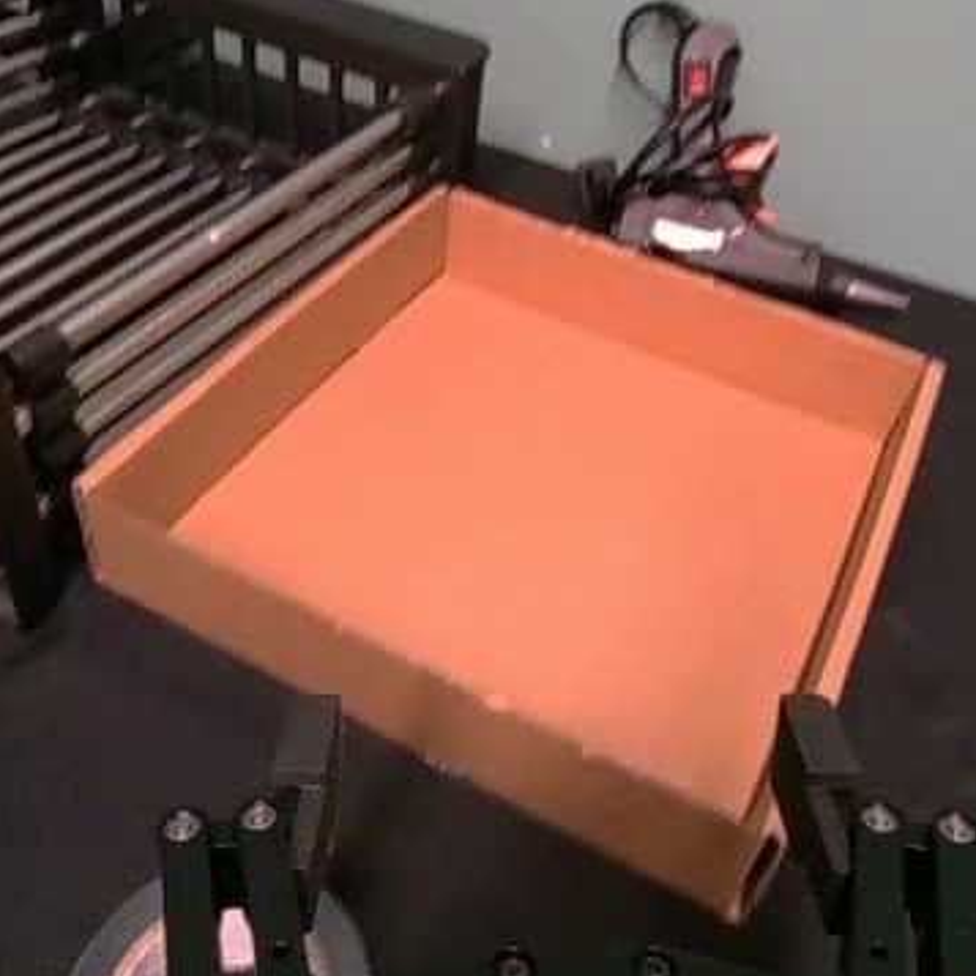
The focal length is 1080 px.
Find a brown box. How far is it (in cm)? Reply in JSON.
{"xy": [545, 496], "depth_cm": 35.5}
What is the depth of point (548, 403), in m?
0.391
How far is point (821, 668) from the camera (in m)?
0.273
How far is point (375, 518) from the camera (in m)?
0.340
